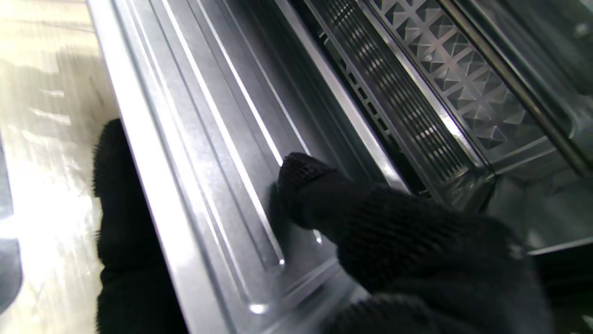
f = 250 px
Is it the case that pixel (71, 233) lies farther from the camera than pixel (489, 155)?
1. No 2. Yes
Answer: 1.
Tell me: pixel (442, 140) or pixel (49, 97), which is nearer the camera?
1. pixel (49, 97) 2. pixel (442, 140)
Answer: 1.
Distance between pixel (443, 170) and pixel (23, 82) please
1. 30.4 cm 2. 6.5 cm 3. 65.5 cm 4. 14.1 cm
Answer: 1.
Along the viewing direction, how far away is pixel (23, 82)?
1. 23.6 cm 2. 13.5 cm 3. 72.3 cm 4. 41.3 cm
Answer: 2.
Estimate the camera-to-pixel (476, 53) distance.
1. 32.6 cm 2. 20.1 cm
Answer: 2.
